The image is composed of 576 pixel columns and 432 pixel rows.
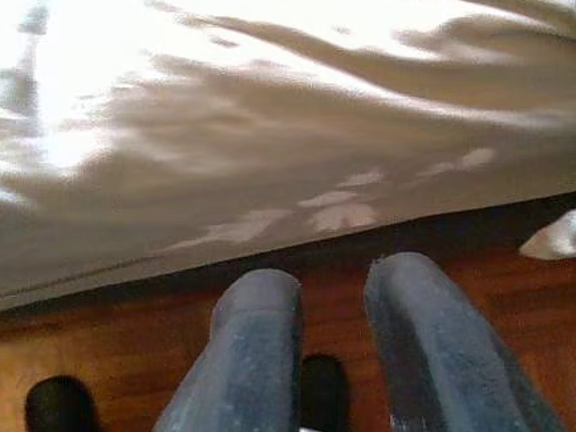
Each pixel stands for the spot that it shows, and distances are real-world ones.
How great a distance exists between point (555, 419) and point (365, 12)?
0.207 m

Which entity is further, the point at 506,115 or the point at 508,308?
the point at 508,308

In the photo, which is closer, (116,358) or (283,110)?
(283,110)

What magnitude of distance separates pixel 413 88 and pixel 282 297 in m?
0.188

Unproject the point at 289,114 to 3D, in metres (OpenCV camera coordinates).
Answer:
(0.001, -0.047, 0.251)

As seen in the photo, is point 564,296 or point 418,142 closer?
point 418,142

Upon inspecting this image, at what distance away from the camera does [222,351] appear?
68mm

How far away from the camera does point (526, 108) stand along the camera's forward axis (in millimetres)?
251

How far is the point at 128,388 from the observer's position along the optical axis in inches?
25.71

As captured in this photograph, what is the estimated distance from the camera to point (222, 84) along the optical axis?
24.4 cm

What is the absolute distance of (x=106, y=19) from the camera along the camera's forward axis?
9.48 inches

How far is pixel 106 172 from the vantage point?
0.266 m

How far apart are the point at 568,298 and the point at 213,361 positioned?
712 millimetres

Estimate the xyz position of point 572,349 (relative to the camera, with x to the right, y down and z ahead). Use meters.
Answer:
(0.371, 0.174, 0.657)

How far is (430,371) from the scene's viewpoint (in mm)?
64

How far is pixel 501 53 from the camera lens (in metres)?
0.238

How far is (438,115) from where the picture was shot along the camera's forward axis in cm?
25.4

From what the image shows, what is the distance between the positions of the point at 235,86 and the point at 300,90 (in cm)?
2.9

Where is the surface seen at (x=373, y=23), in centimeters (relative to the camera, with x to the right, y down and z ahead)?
(3.7, -8.4, 23.5)

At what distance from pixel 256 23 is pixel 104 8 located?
65 millimetres

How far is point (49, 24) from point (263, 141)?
103 mm
